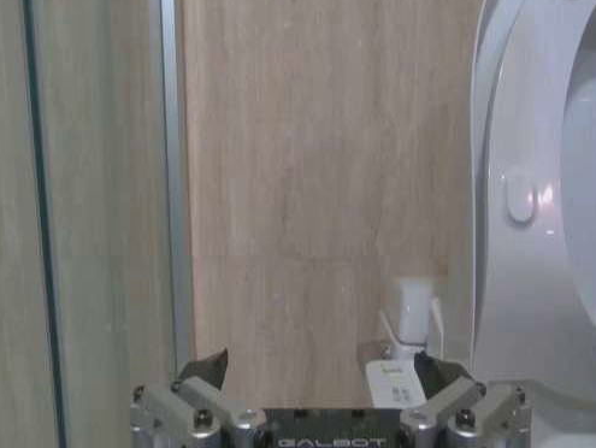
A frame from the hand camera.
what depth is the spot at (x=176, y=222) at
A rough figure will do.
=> 73 centimetres
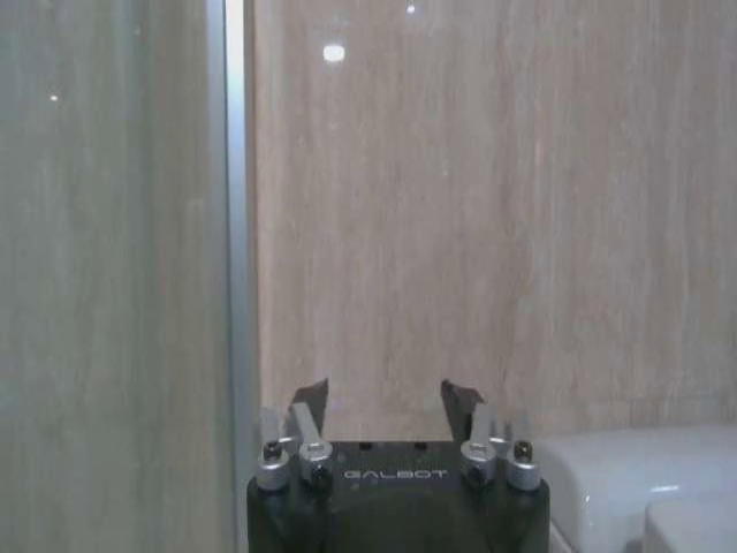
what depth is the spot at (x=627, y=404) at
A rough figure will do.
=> 58 centimetres
